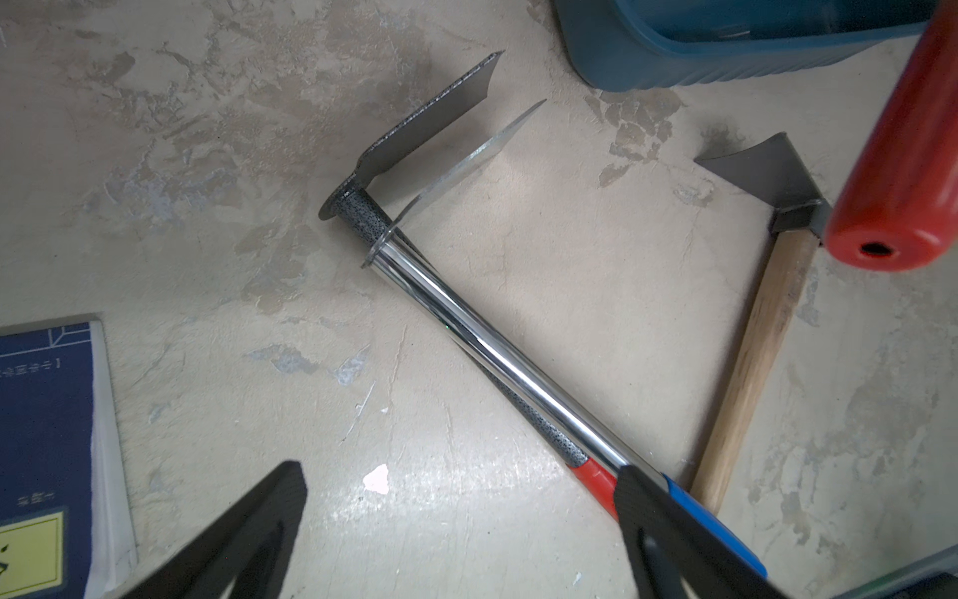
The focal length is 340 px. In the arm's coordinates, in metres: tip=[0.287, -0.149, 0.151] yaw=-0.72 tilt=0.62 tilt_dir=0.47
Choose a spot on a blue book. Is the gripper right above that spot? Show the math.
Blue book: pixel (68, 545)
Where the gripper would land: (414, 393)
Gap right in the image ≈ -0.164 m
Gap up in the image ≈ -0.055 m
Image right, in the arm's axes = (cos(yaw), sin(yaw)) = (cos(-0.72), sin(-0.72)) = (0.752, -0.659)
Image up, in the arm's axes = (-sin(yaw), cos(yaw)) = (0.659, 0.752)
Move = gap right × image right + gap up × image up = -0.164 × (0.752, -0.659) + (-0.055) × (0.659, 0.752) = (-0.160, 0.067) m
Goal = tip + move = (0.287, -0.149) + (-0.160, 0.067) = (0.127, -0.082) m
Distance to move = √((-0.160)² + 0.067²) = 0.173 m
Lined up (within 0.02 m)? 0.173 ≥ 0.02, so no
